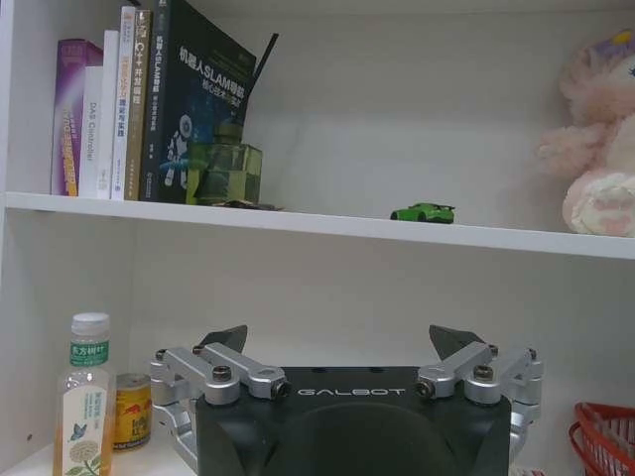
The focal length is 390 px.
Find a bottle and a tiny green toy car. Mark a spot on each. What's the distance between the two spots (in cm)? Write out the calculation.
Bottle: at (84, 398), depth ≈ 44.7 cm
Tiny green toy car: at (424, 212), depth ≈ 41.6 cm
Offset in the image plane ≈ 43.7 cm
Depth offset = 44.7 - 41.6 = 3.1 cm
Distance = √(offset in the image plane² + depth offset²) = √(43.7² + 3.1²) = 43.8 cm
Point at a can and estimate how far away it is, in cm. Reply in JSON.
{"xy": [132, 409], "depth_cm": 52.5}
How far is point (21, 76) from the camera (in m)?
0.46
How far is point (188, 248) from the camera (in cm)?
66.5
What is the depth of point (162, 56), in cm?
46.5
